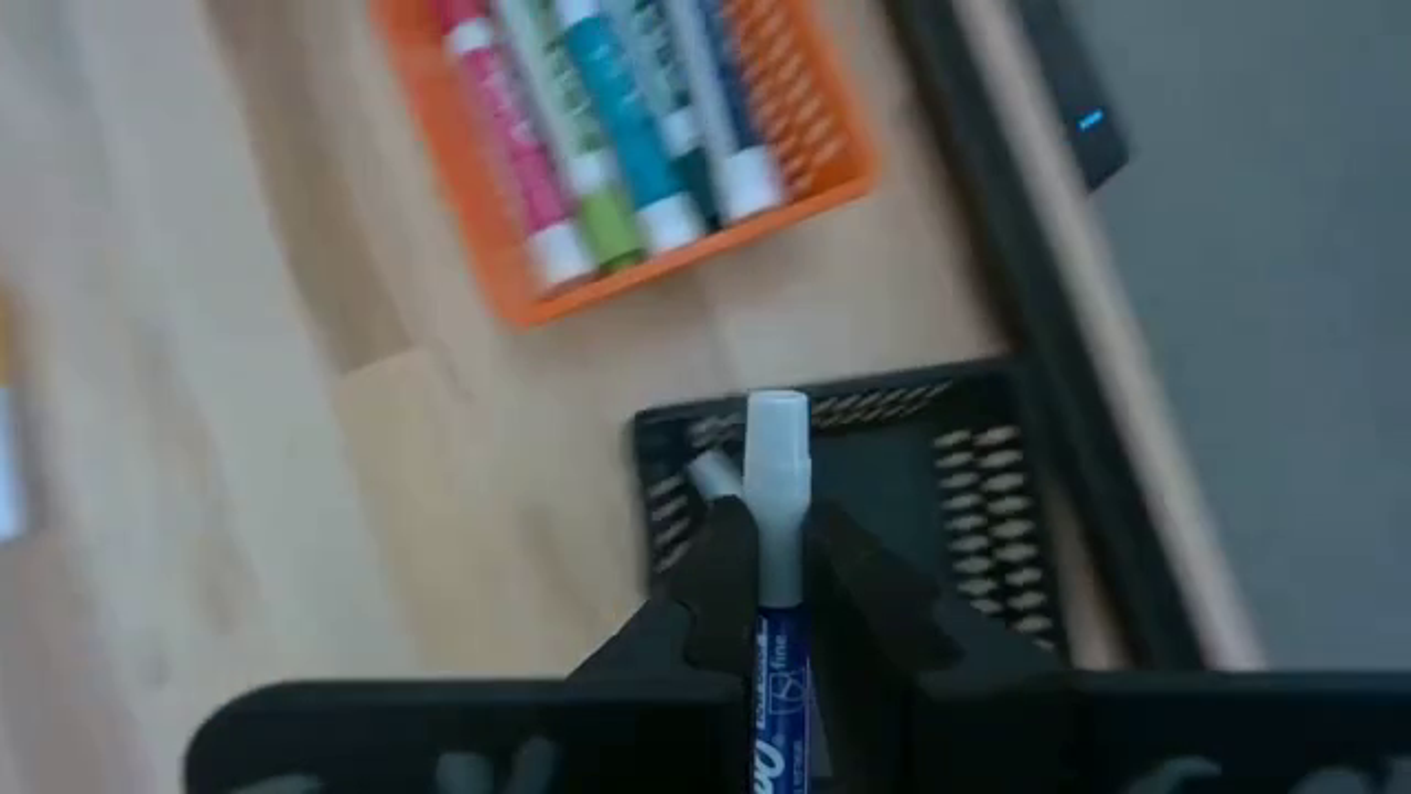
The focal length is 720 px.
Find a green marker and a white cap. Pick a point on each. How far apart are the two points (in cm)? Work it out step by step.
Green marker: pixel (576, 135), depth ~ 22.8 cm
White cap: pixel (752, 179), depth ~ 21.4 cm
Gap across the image ~ 5.9 cm
Depth gap = 22.8 - 21.4 = 1.4 cm
Distance = sqrt(gap across the image**2 + depth gap**2) = sqrt(5.9**2 + 1.4**2) = 6.1 cm
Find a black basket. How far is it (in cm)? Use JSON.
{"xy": [922, 431], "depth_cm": 24.1}
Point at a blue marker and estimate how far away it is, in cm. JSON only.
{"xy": [669, 219], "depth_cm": 22.3}
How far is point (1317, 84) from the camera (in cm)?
118.4
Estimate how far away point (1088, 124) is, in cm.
63.5
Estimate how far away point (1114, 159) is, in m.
0.636
